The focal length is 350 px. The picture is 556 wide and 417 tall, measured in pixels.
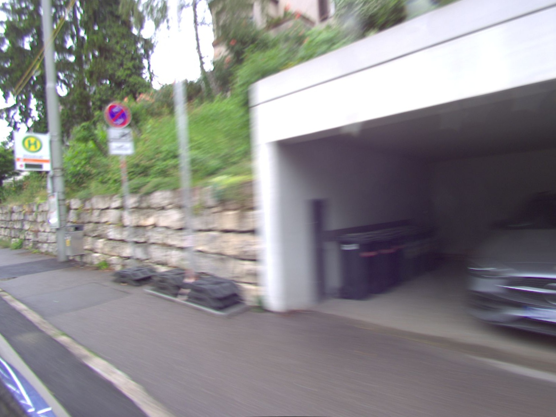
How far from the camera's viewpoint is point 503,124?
16.1ft

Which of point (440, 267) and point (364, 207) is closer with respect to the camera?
point (364, 207)

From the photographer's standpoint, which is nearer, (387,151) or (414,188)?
(387,151)

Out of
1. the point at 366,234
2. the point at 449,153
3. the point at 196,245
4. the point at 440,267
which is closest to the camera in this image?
the point at 366,234

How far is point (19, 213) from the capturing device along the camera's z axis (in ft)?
47.1

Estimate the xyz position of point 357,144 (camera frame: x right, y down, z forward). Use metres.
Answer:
(1.32, -1.03, 5.70)

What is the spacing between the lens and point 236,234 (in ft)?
15.9

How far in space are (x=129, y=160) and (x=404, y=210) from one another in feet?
21.2

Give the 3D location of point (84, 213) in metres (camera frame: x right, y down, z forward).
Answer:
(-5.11, 0.13, 9.39)

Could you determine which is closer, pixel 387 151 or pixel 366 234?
pixel 366 234

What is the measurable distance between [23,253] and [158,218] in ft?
27.1

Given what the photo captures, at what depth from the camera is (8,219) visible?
15.8 metres

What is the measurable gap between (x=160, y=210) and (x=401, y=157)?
15.8 feet

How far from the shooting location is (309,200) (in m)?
4.70

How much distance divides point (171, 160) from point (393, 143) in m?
4.53

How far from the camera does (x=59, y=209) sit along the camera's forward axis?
9309 millimetres

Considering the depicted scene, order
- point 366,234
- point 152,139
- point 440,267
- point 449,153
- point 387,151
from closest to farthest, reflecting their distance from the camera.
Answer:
point 366,234 < point 387,151 < point 440,267 < point 449,153 < point 152,139

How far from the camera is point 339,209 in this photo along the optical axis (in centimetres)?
523

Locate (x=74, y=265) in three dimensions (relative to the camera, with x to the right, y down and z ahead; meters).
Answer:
(-4.93, 1.34, 8.61)

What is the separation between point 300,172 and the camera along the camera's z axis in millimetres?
4598

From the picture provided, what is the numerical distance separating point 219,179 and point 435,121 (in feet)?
10.2

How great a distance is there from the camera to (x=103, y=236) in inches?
332

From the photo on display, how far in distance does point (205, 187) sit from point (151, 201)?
1845mm
